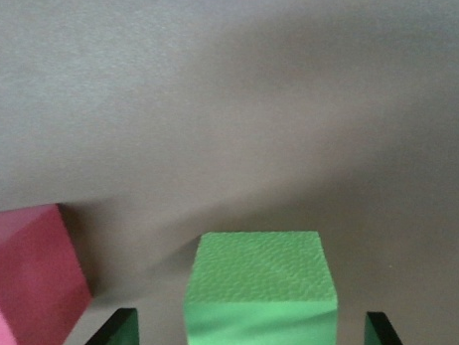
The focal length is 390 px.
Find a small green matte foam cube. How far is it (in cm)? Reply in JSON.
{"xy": [260, 298], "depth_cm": 15.1}
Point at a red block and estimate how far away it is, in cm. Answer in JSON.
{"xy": [22, 295], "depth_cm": 15.6}
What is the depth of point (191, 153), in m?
0.188
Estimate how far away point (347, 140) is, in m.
0.190
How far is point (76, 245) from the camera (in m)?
0.199
